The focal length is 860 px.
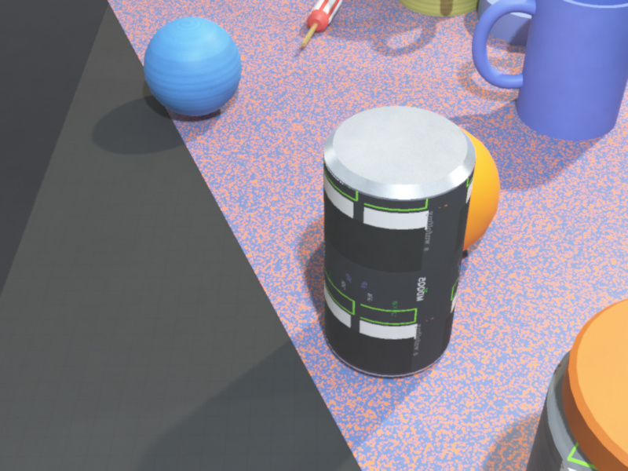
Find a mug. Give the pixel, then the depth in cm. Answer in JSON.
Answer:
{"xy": [564, 64], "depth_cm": 54.5}

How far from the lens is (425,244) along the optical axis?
14.54 inches

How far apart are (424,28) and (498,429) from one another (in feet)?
1.27

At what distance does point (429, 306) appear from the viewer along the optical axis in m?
0.40

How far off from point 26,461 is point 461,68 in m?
0.42

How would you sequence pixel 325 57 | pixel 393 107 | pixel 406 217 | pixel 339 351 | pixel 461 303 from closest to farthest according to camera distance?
1. pixel 406 217
2. pixel 393 107
3. pixel 339 351
4. pixel 461 303
5. pixel 325 57

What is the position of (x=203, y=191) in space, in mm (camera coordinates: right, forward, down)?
(-70, 543, -27)

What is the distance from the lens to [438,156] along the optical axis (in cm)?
36.5

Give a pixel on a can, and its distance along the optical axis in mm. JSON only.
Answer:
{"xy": [394, 236], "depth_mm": 364}

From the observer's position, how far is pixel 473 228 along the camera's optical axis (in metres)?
0.46

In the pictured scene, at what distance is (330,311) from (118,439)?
0.12 metres

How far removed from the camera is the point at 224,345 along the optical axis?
0.45 meters

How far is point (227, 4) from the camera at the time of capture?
73.0 cm

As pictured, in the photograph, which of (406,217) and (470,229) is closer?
(406,217)

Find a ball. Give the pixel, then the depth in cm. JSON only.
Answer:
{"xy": [192, 66], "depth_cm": 55.8}

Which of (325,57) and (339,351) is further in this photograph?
(325,57)

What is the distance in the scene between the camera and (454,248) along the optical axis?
15.14 inches

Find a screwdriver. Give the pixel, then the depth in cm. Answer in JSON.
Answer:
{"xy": [321, 16], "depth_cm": 68.0}

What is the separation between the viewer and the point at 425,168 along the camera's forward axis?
0.36m

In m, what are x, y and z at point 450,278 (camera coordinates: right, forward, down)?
(0.063, 0.396, 0.020)

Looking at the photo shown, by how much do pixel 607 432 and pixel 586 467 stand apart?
0.02m
